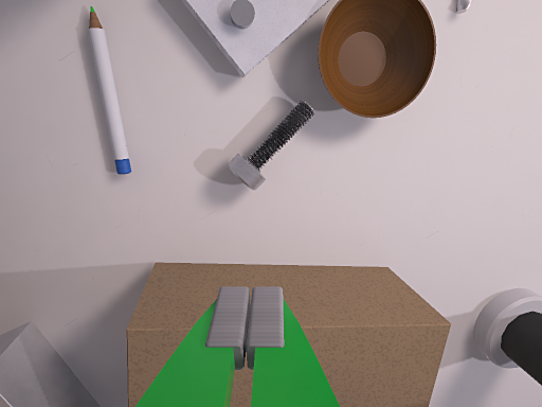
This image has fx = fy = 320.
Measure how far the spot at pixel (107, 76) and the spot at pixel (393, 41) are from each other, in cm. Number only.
21.7
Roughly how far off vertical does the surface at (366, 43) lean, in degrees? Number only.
90
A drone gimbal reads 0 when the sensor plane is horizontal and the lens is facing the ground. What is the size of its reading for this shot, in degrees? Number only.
18
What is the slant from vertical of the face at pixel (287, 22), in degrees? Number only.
90
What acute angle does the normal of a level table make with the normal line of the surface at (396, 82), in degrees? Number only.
43
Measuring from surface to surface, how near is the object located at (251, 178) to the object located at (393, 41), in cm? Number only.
1.6
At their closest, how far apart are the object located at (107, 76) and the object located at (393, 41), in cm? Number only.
14.7
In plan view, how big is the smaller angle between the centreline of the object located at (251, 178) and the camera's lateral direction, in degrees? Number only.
45
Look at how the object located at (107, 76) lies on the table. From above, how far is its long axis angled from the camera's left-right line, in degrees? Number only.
86
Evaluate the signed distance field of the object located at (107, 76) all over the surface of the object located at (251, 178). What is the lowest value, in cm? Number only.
7.5
